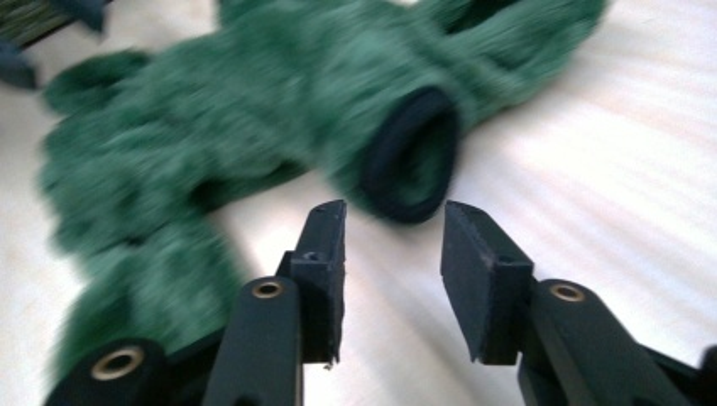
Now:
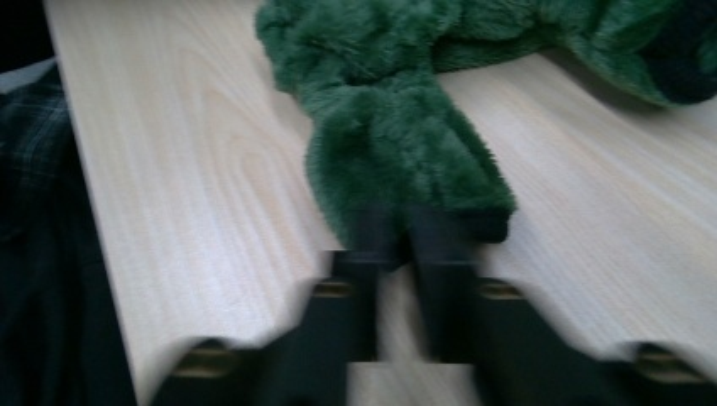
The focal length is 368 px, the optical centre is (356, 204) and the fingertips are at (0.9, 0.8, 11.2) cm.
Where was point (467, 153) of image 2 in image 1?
[215, 311]
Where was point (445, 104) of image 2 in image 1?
[208, 252]
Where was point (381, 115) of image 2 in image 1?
[140, 282]
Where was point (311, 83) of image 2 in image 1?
[86, 250]
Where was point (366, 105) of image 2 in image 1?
[125, 273]
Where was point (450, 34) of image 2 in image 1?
[209, 181]
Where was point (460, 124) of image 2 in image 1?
[220, 273]
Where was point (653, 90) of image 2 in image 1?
[383, 216]
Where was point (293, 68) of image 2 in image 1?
[66, 236]
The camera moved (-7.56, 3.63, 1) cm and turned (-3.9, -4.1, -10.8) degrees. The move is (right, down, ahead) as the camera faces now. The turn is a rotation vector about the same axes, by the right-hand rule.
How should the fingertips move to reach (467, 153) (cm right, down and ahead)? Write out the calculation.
In image 1: (215, 311)
Lens distortion: small
Corrected for the turn = (215, 311) rotated by (3.9, 4.1, 10.8) degrees = (232, 258)
Shift in x = 232 − 467 = -235 px
Pixels from centre = 232 − 356 = -124 px
Depth = (focal length × move right − pixels from centre × move ahead) ÷ shift = (368 × (-7.56) − (-124) × 1) ÷ (-235) = (-2782.08 − (-124)) ÷ (-235) = -2658.08 ÷ (-235) = 11.3 cm
Right of the camera = (x − centre x) × depth ÷ focal length = (467 − 356) × 11.3 ÷ 368 = 3.4 cm
Down from the camera = (y − centre y) × depth ÷ focal length = (153 − 204) × 11.3 ÷ 368 = -1.6 cm
From the fingertips = (right, down, depth) − fingertips = (3.4, -1.6, 11.3) − (0.9, 0.8, 11.2) = (2.5, -2.4, 0.1) cm
Between the fingers? no
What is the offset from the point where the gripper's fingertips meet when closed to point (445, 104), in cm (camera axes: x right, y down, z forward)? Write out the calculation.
In image 1: (208, 252)
Lens distortion: small
Corrected for the turn = (208, 252) rotated by (3.9, 4.1, 10.8) degrees = (234, 201)
Shift in x = 234 − 445 = -211 px
Pixels from centre = 234 − 356 = -122 px
Depth = (focal length × move right − pixels from centre × move ahead) ÷ shift = (368 × (-7.56) − (-122) × 1) ÷ (-211) = (-2782.08 − (-122)) ÷ (-211) = -2660.08 ÷ (-211) = 12.6 cm
Right of the camera = (x − centre x) × depth ÷ focal length = (445 − 356) × 12.6 ÷ 368 = 3.0 cm
Down from the camera = (y − centre y) × depth ÷ focal length = (104 − 204) × 12.6 ÷ 368 = -3.4 cm
From the fingertips = (right, down, depth) − fingertips = (3.0, -3.4, 12.6) − (0.9, 0.8, 11.2) = (2.1, -4.2, 1.4) cm
Between the fingers? no
